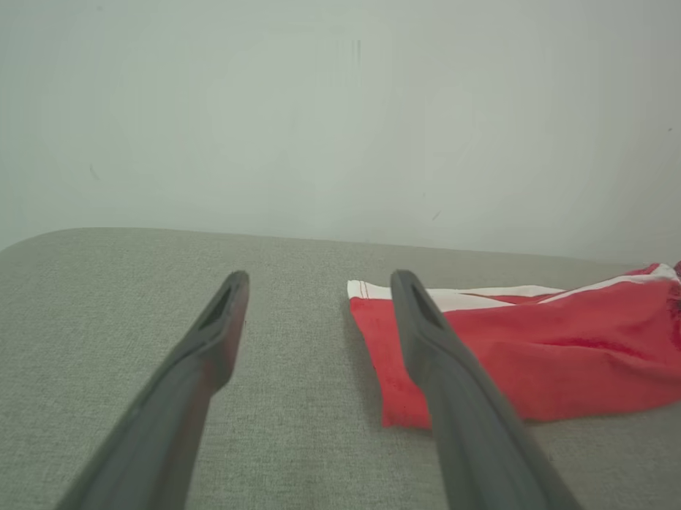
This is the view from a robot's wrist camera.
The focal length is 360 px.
does the spot at pixel (538, 270) sit closer to the lens than the spot at pixel (431, 486) does Answer: no
Let me know the depth of the spot at pixel (453, 367). (Unit: cm) Answer: 7 centimetres
What's the range from the camera to the spot at pixel (505, 43) (cm)? Answer: 55 centimetres
What is the depth value of the spot at pixel (358, 387) (cm)? Answer: 24 centimetres
For the spot at pixel (269, 408) and the spot at pixel (147, 198), which is farther from the camera? Answer: the spot at pixel (147, 198)
dist the spot at pixel (453, 367) to the spot at pixel (358, 387) (cm)? Answer: 18 centimetres
